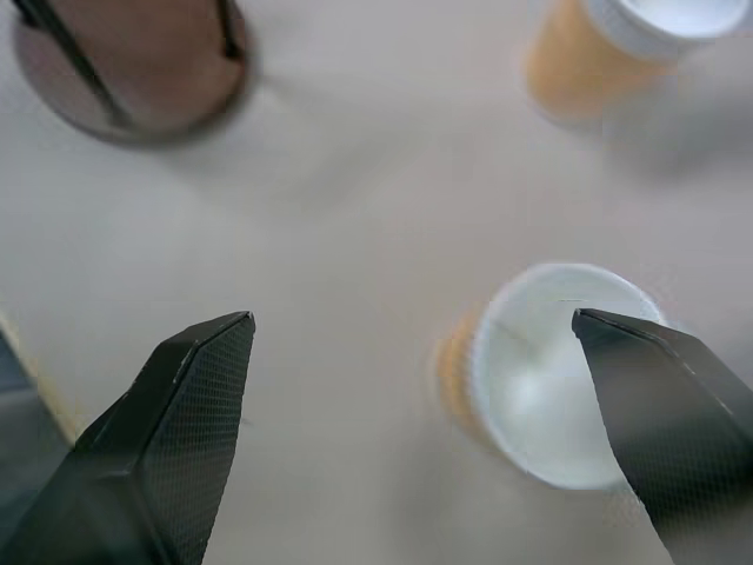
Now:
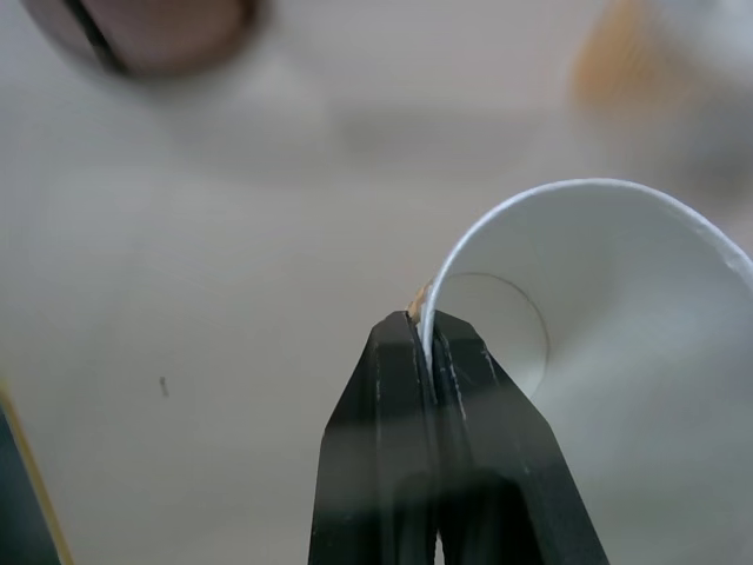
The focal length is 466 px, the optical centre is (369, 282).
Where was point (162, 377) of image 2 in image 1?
hidden
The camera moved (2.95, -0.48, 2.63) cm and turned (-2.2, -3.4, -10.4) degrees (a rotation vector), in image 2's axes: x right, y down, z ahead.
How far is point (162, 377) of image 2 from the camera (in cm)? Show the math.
In image 1: hidden, so can't triangulate
Estimated depth: about 18.8 cm
